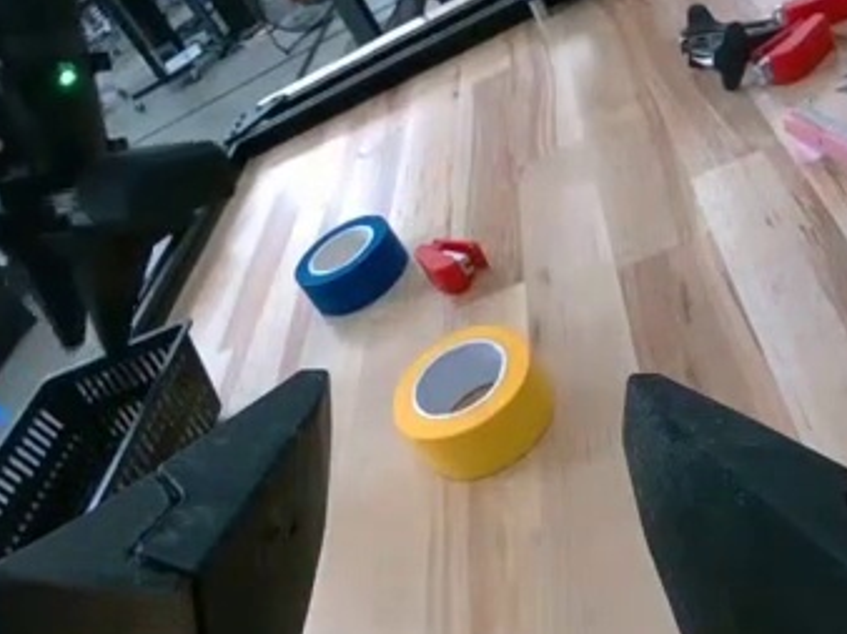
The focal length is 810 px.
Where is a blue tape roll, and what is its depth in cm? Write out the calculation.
Location: (354, 261)
Opposite edges: (311, 296), (391, 236)
Apparent span = √((391 - 311)² + (296 - 236)²) = 100 px
Physical span ≈ 5.6 cm
Depth = focal length × physical span / apparent span = 810 × 5.6 / 100 = 45.4 cm
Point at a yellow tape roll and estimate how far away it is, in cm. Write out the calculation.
Location: (472, 412)
Opposite edges: (424, 453), (529, 349)
Apparent span = √((529 - 424)² + (453 - 349)²) = 148 px
Physical span ≈ 5.7 cm
Depth = focal length × physical span / apparent span = 810 × 5.7 / 148 = 31.2 cm
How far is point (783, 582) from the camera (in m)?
0.071
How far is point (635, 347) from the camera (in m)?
0.323
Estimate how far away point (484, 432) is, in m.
0.299
